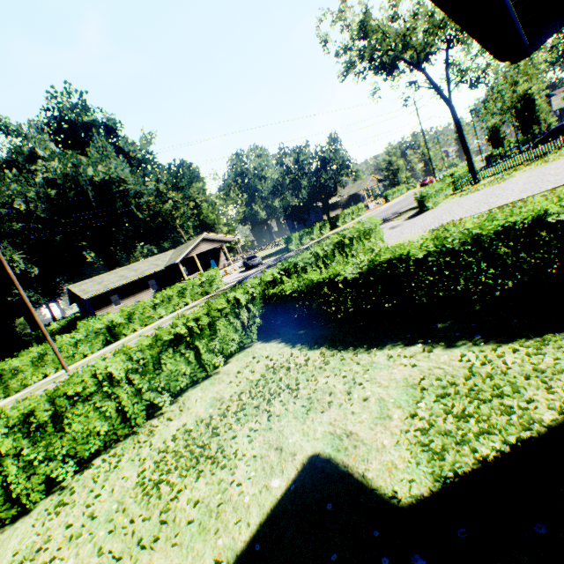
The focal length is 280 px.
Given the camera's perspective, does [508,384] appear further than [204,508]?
No

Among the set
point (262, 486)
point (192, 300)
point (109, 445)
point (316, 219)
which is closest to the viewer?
point (262, 486)

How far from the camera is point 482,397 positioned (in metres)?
3.91

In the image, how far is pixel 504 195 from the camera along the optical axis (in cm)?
1552

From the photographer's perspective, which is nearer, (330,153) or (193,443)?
(193,443)

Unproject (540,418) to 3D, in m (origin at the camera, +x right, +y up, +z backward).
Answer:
(2.94, -1.55, -3.21)

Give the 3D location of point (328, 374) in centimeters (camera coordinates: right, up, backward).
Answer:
(106, -214, -648)

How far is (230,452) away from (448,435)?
3.74 meters

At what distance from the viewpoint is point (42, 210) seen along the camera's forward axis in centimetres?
4000

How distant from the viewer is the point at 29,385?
61.8ft

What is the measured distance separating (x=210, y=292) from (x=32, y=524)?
23.2 metres

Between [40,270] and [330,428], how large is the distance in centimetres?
5740

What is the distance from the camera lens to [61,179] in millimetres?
40219

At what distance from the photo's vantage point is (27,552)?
4.91m

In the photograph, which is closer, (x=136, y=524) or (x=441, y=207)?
(x=136, y=524)

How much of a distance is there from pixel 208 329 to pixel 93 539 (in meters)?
5.29

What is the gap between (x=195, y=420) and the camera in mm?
6875

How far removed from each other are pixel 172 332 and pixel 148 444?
2.87m

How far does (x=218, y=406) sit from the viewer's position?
7074mm

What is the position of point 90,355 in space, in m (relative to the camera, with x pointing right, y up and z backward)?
(-14.08, -5.41, -20.72)

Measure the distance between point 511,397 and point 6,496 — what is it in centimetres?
926

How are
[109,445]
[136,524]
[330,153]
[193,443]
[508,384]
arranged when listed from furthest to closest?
[330,153]
[109,445]
[193,443]
[136,524]
[508,384]

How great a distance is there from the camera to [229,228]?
67.9 m
